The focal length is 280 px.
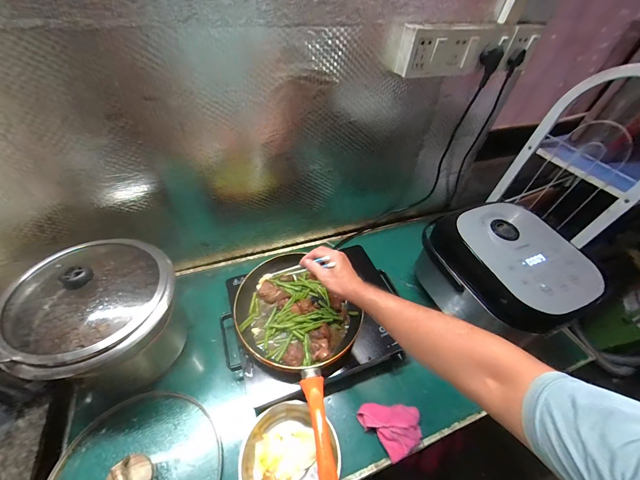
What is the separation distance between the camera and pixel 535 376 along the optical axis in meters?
0.31

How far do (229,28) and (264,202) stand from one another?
1.273ft

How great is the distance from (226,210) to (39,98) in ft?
1.30

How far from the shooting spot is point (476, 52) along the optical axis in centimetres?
59.9

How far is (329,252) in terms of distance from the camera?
552 mm

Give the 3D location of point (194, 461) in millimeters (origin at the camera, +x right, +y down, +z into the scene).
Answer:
(-230, 405, 509)

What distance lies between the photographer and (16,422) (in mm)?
554

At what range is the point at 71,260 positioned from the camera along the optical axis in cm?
51.5

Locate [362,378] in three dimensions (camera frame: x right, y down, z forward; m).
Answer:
(0.096, 0.312, 0.626)

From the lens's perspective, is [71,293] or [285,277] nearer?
[71,293]

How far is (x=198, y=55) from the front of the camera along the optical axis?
0.47 metres

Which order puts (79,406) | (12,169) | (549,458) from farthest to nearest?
(79,406)
(12,169)
(549,458)

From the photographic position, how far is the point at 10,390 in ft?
1.73

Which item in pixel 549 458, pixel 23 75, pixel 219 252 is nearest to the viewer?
pixel 549 458

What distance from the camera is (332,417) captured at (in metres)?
0.58

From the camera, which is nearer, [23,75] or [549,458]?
[549,458]

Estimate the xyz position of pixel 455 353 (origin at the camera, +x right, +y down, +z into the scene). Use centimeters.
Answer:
(17.7, 14.8, 36.3)

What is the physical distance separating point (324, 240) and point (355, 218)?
134 millimetres

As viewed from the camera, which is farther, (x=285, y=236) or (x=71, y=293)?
(x=285, y=236)

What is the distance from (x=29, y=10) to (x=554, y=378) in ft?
2.54

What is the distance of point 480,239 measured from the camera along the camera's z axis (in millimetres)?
622

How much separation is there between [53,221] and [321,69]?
61.9 centimetres

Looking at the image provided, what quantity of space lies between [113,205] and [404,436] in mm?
763
